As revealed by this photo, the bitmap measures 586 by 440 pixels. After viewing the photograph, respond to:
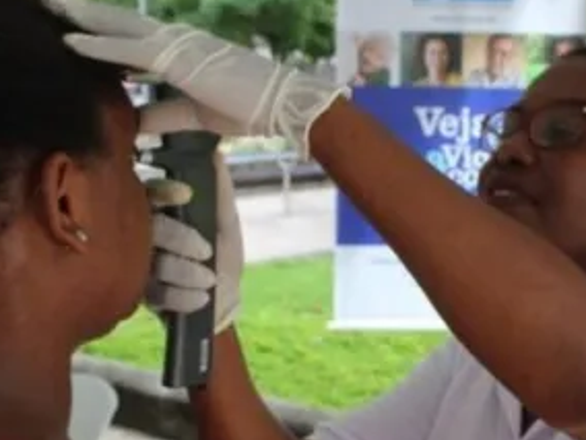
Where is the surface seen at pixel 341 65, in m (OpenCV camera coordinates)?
(0.17, -0.55, 4.72)

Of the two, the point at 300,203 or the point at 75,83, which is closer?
the point at 75,83

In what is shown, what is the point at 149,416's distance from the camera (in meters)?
5.76

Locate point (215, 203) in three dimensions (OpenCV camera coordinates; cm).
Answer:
(-7, -1, 115)

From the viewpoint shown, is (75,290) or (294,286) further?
(294,286)

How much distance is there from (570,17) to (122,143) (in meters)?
3.86

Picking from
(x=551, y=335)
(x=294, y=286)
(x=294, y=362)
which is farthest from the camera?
(x=294, y=286)

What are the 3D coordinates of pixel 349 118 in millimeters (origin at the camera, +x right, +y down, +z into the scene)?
(43, -76, 1005)

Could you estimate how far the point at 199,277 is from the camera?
3.55ft

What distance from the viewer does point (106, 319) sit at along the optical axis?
2.95 feet

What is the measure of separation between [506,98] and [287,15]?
1436cm

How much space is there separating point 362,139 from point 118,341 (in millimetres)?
6300

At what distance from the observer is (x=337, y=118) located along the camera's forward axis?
3.30 feet

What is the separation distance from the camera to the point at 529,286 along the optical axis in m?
0.99

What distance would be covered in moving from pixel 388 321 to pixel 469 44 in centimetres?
109

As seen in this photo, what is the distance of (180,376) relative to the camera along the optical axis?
3.97ft

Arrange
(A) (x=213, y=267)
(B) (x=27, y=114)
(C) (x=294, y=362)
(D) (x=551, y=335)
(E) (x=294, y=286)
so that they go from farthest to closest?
(E) (x=294, y=286) > (C) (x=294, y=362) > (A) (x=213, y=267) > (D) (x=551, y=335) > (B) (x=27, y=114)

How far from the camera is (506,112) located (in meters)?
1.38

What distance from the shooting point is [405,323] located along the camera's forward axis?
4985mm

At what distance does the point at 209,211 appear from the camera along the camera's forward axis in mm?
1124

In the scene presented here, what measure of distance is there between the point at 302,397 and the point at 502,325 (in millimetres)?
4897

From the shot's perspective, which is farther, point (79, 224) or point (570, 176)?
point (570, 176)

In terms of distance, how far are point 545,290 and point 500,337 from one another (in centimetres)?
5
